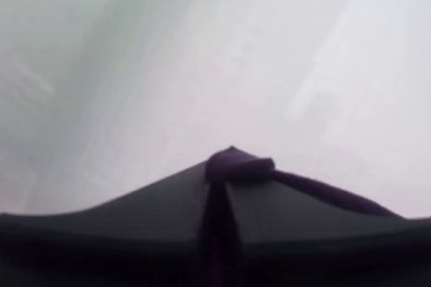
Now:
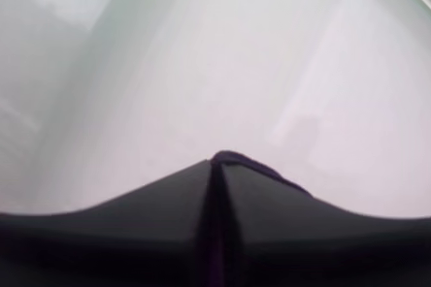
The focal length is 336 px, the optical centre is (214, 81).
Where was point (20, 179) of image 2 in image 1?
[34, 142]
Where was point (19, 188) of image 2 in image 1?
[32, 152]
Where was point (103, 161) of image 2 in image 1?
[138, 121]
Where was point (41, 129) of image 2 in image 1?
[63, 80]
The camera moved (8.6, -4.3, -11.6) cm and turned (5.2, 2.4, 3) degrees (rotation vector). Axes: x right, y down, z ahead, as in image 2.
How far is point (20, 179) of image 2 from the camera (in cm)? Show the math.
In image 1: (34, 142)
Lens distortion: too large to triangulate
Depth ≈ 65.8 cm
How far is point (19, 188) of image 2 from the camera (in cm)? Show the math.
In image 1: (32, 152)
Lens distortion: too large to triangulate
Depth ≈ 65.7 cm
